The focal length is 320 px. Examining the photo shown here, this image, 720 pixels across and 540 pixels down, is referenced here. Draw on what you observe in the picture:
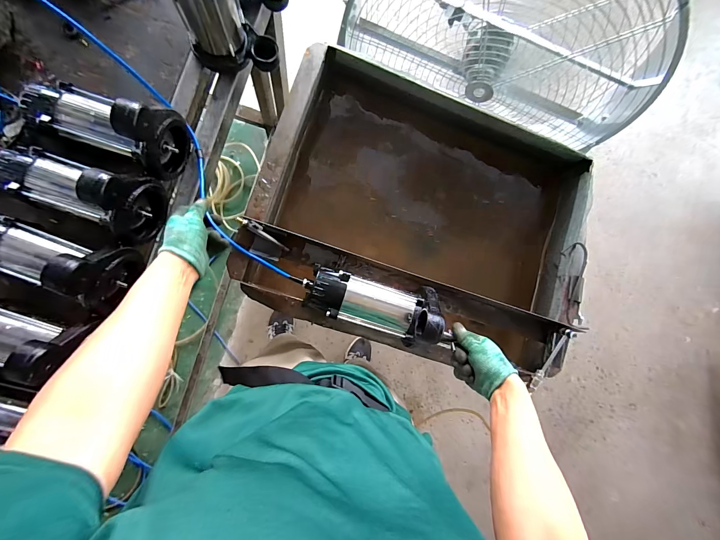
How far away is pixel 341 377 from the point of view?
462mm

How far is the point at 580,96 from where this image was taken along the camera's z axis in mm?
796

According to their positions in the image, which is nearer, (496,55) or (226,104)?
(226,104)

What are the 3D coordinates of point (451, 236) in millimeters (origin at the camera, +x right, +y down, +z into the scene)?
(250, -92, 867)

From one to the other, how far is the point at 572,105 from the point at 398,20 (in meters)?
0.498

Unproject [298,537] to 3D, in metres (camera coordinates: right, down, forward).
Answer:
(-0.037, 0.164, 0.194)

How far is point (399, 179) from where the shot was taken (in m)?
0.780

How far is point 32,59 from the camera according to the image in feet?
1.981

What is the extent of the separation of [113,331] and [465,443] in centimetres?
138.0

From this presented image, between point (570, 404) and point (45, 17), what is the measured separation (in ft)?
7.355

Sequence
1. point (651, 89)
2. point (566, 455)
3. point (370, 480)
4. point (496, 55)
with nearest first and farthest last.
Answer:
point (370, 480), point (651, 89), point (496, 55), point (566, 455)

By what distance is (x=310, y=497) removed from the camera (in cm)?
23.0

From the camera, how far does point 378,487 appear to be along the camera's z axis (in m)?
0.276

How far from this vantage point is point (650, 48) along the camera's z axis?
2.130ft

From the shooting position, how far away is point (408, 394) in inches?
56.21

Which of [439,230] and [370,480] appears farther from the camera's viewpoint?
[439,230]

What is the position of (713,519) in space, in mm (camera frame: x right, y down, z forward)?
(1875, 1327, 1679)

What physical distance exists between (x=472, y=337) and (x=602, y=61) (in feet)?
2.205

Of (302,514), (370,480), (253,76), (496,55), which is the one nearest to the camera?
(302,514)

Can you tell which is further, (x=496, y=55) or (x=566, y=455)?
(x=566, y=455)

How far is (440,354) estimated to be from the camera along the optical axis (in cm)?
67.1

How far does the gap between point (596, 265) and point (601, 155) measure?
0.569 m

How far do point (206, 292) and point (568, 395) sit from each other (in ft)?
5.832
